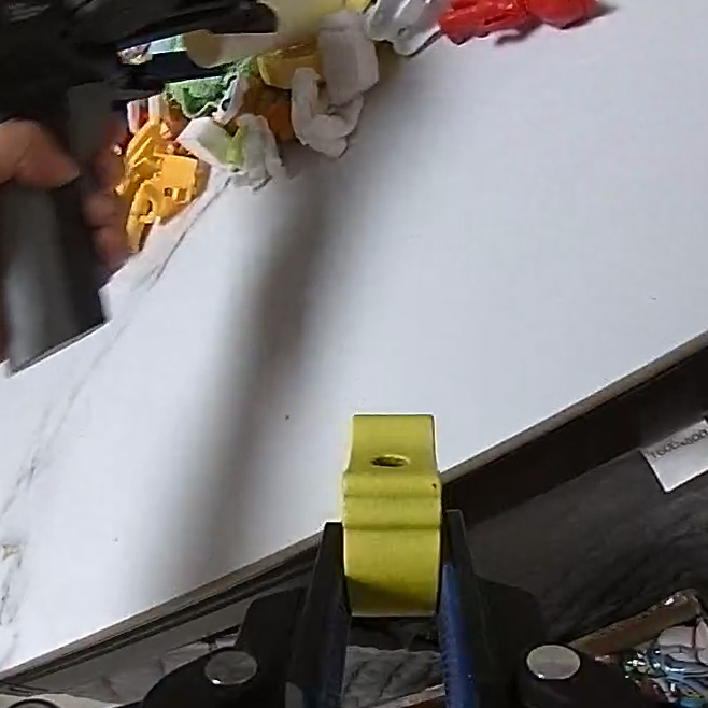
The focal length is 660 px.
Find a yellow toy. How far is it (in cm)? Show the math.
Pixel: (391, 490)
Edges: (341, 515), (441, 515)
Size in pixels = 441 - 341 = 100 px
Physical size ≈ 1.7 cm
Depth = focal length × physical size / size in pixels = 660 × 1.7 / 100 = 11.2 cm
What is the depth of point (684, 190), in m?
0.229
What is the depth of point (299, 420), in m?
0.295
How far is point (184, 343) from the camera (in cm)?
36.9
